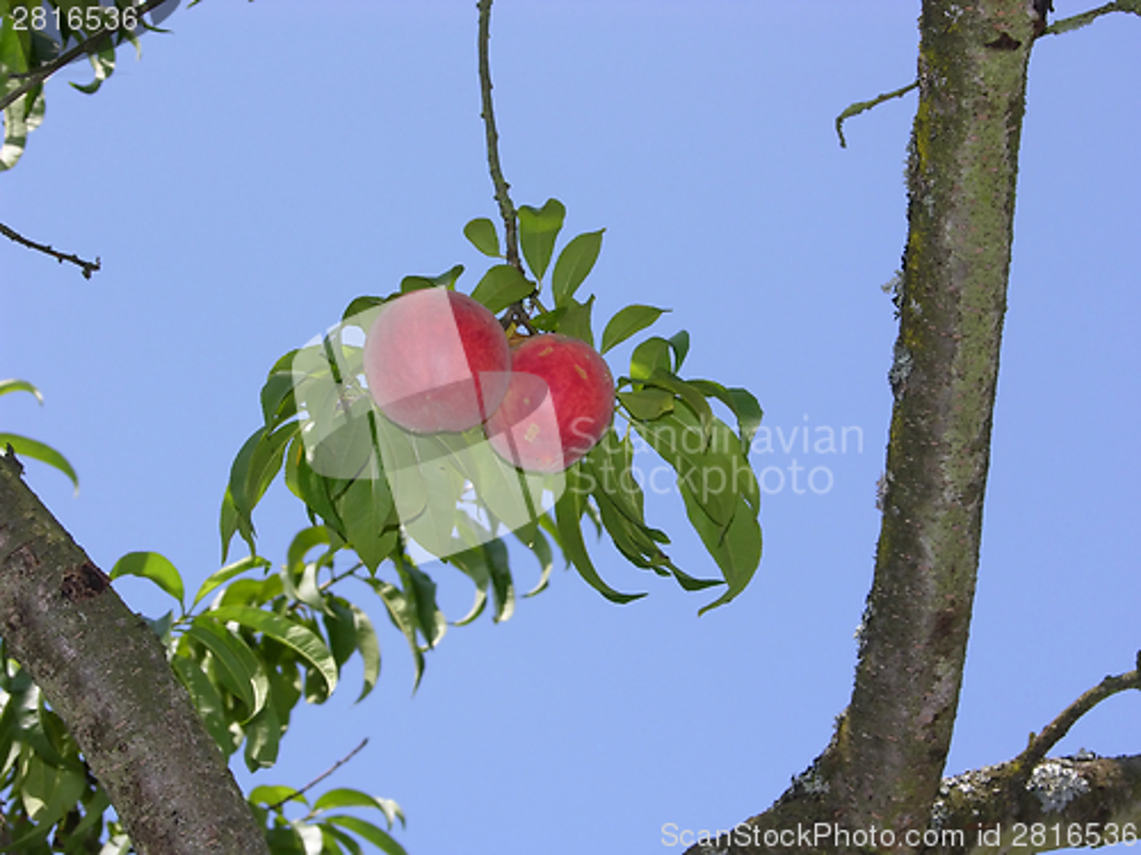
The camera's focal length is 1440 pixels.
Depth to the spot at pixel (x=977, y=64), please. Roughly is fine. about 26in
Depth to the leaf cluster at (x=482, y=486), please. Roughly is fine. about 27in
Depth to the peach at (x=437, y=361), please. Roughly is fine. about 25in
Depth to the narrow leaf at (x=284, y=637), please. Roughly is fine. about 37in
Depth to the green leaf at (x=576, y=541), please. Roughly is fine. about 28in
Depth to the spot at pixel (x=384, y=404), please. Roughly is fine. about 26in
